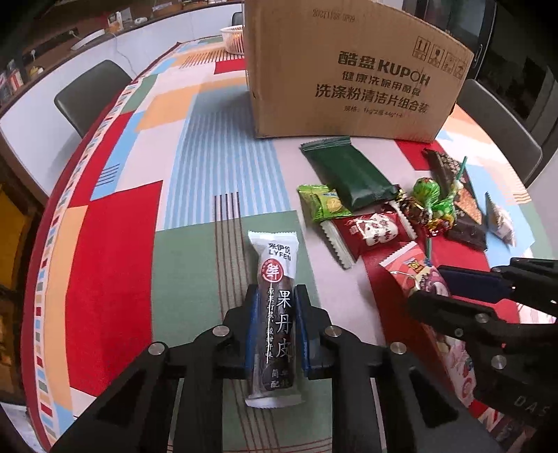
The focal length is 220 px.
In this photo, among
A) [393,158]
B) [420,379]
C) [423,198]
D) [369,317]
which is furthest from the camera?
[393,158]

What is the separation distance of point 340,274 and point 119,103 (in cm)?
46.6

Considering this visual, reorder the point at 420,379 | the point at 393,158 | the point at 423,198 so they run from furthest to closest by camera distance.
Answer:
the point at 393,158 → the point at 423,198 → the point at 420,379

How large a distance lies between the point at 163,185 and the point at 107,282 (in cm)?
9.5

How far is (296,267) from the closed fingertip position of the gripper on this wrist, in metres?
0.021

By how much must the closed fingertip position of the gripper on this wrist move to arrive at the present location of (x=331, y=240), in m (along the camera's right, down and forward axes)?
(0.036, -0.032, 0.007)

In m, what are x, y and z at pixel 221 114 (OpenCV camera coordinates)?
(-0.066, -0.146, 0.220)

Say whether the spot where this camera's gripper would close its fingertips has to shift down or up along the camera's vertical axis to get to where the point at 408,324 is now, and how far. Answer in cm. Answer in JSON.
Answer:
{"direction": "down", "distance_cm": 2.3}

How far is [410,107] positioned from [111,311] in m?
0.320

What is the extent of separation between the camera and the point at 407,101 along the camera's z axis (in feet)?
0.497

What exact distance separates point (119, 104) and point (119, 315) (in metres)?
0.397

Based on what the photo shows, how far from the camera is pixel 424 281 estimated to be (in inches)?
3.95

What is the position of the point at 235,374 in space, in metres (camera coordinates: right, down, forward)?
(-0.015, 0.050, 0.066)

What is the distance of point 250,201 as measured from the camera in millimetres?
158

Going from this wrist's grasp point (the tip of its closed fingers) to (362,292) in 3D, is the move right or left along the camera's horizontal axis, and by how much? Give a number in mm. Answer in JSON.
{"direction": "right", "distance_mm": 55}

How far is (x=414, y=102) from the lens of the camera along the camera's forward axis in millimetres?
152

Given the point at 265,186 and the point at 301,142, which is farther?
the point at 301,142

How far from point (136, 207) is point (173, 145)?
0.082m

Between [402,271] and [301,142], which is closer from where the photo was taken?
[402,271]

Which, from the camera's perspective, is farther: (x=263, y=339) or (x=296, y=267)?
(x=296, y=267)

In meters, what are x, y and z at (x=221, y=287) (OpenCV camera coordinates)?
(-0.034, 0.031, 0.127)

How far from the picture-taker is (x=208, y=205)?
156 mm

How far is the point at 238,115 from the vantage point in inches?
8.57

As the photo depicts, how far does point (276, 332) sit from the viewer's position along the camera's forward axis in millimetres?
98

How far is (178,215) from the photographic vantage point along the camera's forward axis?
0.498ft

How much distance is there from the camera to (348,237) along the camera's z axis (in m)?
0.131

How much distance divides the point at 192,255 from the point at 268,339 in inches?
3.00
